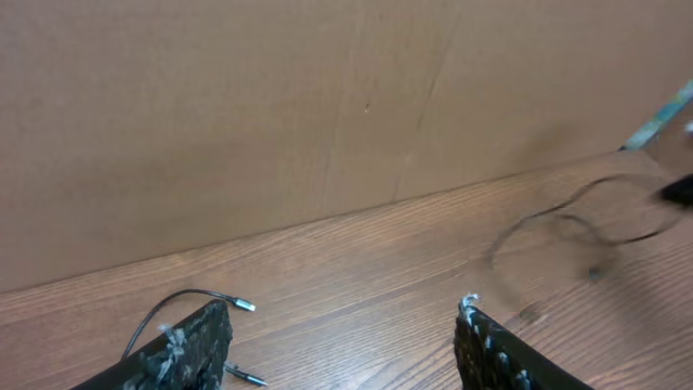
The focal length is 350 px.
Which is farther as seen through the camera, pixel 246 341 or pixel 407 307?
pixel 407 307

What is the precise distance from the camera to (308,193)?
0.561 meters

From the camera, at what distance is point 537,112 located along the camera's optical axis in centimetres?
63.8

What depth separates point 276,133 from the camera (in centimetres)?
45.1

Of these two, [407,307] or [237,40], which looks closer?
[237,40]

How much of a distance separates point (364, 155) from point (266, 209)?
17.4cm

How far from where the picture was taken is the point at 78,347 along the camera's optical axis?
440 mm

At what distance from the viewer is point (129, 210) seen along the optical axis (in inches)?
17.75

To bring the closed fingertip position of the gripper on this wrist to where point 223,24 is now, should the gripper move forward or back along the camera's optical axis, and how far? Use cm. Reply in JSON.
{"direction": "forward", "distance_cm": 23.7}

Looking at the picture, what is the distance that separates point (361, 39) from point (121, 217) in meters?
0.374

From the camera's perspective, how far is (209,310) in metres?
0.084

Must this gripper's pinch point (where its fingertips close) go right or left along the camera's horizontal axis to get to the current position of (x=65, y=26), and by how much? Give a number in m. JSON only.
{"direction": "left", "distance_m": 0.232}

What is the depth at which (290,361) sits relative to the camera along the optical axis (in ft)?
1.524

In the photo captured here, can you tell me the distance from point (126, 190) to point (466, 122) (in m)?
0.505

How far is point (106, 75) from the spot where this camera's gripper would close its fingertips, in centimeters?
35.3

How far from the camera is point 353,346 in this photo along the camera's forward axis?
19.23 inches

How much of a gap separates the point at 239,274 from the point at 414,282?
274 mm

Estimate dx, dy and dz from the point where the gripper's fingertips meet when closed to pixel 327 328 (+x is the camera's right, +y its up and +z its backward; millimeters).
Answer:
(-28, -156, -404)

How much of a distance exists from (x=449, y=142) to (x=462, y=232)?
0.170m

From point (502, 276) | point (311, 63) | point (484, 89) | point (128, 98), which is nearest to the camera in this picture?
point (128, 98)

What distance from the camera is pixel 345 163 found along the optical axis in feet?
1.780

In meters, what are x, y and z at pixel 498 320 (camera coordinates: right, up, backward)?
(0.235, -0.194, -0.545)

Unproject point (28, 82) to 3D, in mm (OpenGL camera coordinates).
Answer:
(-280, 99, -307)

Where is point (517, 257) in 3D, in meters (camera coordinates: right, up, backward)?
(0.305, -0.111, -0.631)

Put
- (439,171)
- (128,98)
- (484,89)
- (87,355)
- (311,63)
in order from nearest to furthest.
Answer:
1. (128,98)
2. (311,63)
3. (87,355)
4. (484,89)
5. (439,171)

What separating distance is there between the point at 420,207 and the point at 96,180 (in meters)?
0.512

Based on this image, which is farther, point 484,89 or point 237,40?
point 484,89
